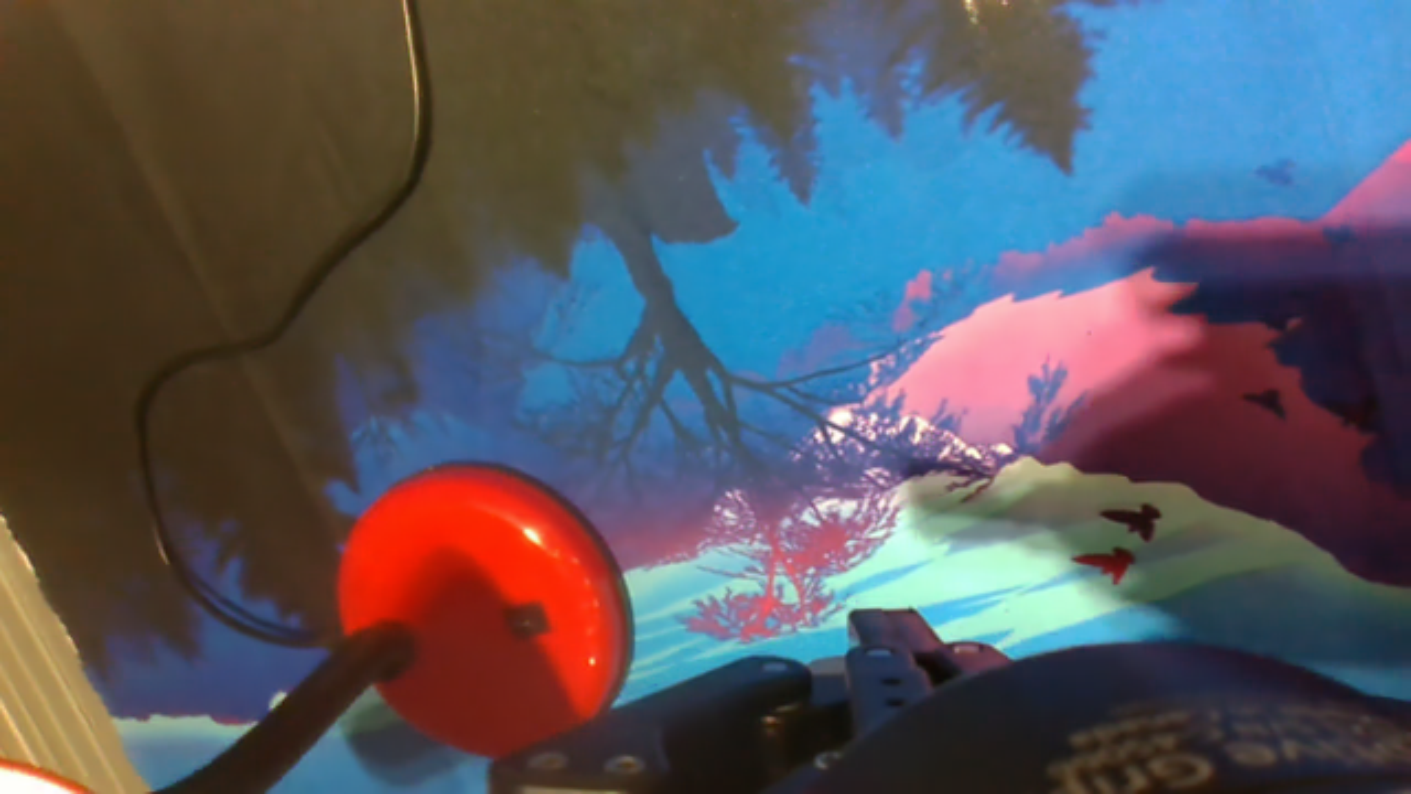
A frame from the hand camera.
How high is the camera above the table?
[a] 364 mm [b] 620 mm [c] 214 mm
a
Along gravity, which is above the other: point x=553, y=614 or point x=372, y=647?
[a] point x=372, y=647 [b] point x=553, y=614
a
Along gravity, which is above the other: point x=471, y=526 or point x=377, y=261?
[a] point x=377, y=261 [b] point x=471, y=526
b
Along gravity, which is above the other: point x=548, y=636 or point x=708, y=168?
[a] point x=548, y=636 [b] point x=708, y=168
a
